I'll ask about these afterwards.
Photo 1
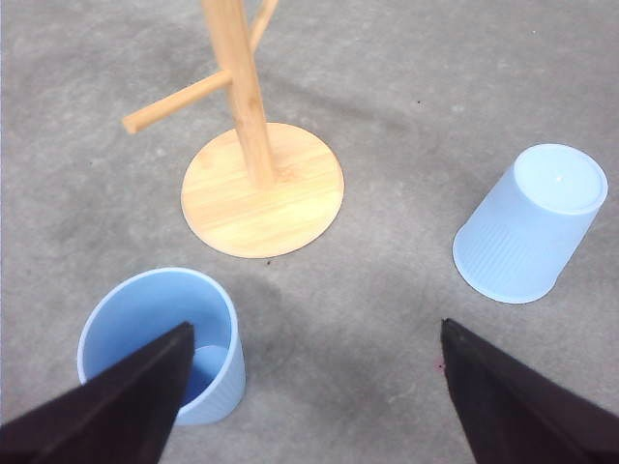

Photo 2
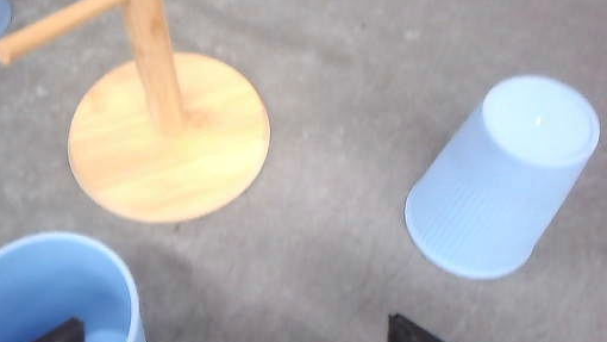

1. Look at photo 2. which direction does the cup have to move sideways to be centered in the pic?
Left
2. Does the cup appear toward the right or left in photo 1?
Right
